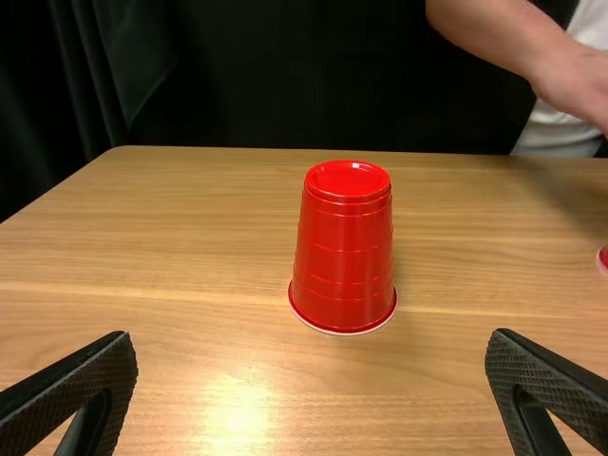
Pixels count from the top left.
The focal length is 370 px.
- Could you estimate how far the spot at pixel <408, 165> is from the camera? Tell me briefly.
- The z-distance from the camera to the spot at pixel <408, 165> is 0.561 metres.
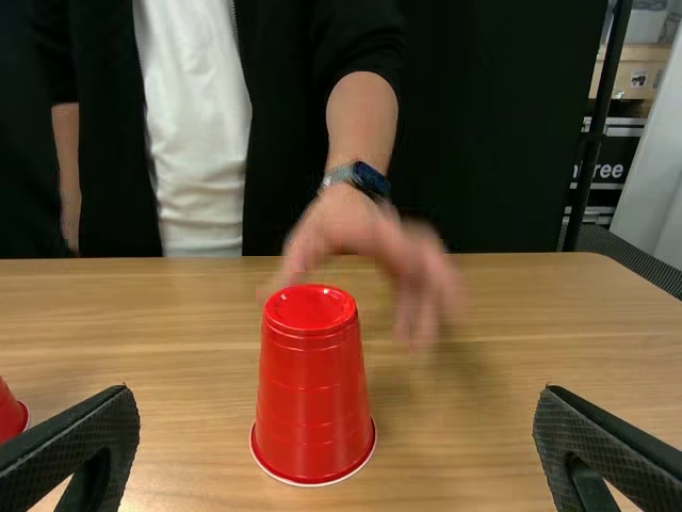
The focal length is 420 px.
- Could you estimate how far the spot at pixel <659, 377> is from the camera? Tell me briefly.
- The z-distance from the camera to the spot at pixel <659, 377> is 0.382 metres.
